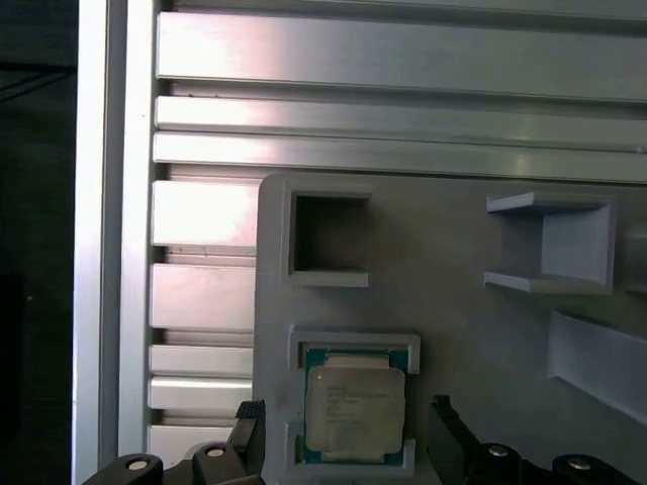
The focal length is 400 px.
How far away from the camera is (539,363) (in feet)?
0.629

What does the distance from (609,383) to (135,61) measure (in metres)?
0.248

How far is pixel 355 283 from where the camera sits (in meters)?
0.151

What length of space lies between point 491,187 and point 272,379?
0.450 ft

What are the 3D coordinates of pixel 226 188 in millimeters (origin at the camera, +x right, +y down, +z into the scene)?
(-45, -28, 192)

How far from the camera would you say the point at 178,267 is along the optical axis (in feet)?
0.634

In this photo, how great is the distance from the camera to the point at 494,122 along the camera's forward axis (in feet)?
0.636

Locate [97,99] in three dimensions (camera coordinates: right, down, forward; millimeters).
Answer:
(-106, -70, 188)

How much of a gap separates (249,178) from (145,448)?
14.2cm

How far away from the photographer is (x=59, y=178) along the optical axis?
1028mm

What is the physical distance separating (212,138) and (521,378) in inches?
7.38

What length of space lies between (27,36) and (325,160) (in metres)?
1.236

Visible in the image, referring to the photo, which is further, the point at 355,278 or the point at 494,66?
the point at 494,66

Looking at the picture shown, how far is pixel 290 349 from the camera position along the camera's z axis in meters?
0.176

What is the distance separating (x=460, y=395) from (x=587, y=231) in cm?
9.3

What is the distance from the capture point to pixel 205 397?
0.641 ft

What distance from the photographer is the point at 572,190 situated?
0.630ft

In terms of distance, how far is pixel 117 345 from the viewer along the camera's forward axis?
196 mm

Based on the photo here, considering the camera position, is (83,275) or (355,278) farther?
(83,275)

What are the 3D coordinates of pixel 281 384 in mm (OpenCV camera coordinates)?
(-19, 65, 188)

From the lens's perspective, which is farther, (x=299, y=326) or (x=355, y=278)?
(x=299, y=326)
